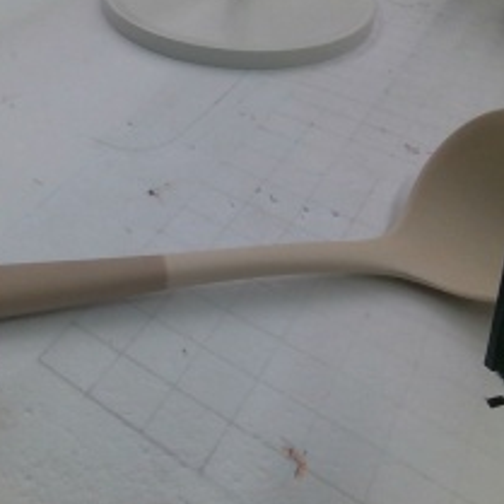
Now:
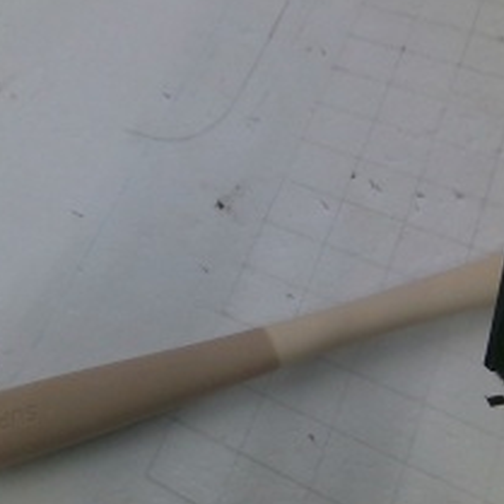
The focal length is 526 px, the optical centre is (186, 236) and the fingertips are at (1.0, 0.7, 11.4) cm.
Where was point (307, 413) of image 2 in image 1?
[184, 334]
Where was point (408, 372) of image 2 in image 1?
[273, 317]
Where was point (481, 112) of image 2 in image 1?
[361, 168]
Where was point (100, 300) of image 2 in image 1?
[38, 237]
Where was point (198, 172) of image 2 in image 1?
[140, 171]
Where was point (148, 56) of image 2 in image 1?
[122, 100]
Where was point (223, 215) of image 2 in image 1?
[151, 199]
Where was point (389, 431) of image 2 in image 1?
[249, 356]
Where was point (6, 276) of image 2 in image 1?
out of view
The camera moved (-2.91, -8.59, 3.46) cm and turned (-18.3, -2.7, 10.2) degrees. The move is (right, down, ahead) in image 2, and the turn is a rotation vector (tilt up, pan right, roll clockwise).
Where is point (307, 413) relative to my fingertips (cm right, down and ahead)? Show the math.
Match in image 1: (184, 334)
Lens distortion: small
Corrected for the turn = (184, 334) rotated by (18.3, 2.7, -10.2) degrees = (211, 162)
Disparity in y = 162 - 413 = -251 px
Pixels from centre = 162 - 236 = -74 px
Depth = (focal length × move down - pixels from centre × move ahead) / disparity = (526 × (-8.59) - (-74) × 3.46) / (-251) = (-4518.34 - (-256.04)) / (-251) = -4262.3 / (-251) = 17.0 cm
Right of the camera = (x - centre x) × depth / focal length = (307 - 186) × 17.0 / 526 = 3.9 cm
Down from the camera = (y - centre y) × depth / focal length = (413 - 236) × 17.0 / 526 = 5.7 cm
From the fingertips = (right, down, depth) - fingertips = (3.9, 5.7, 17.0) - (1.0, 0.7, 11.4) = (2.9, 5.0, 5.6) cm
Between the fingers? no
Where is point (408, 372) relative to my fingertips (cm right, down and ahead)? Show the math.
Match in image 1: (273, 317)
Lens distortion: small
Corrected for the turn = (273, 317) rotated by (18.3, 2.7, -10.2) degrees = (298, 129)
Disparity in y = 129 - 372 = -243 px
Pixels from centre = 129 - 236 = -107 px
Depth = (focal length × move down - pixels from centre × move ahead) / disparity = (526 × (-8.59) - (-107) × 3.46) / (-243) = (-4518.34 - (-370.22)) / (-243) = -4148.12 / (-243) = 17.1 cm
Right of the camera = (x - centre x) × depth / focal length = (408 - 186) × 17.1 / 526 = 7.2 cm
Down from the camera = (y - centre y) × depth / focal length = (372 - 236) × 17.1 / 526 = 4.4 cm
From the fingertips = (right, down, depth) - fingertips = (7.2, 4.4, 17.1) - (1.0, 0.7, 11.4) = (6.2, 3.7, 5.7) cm
Between the fingers? no
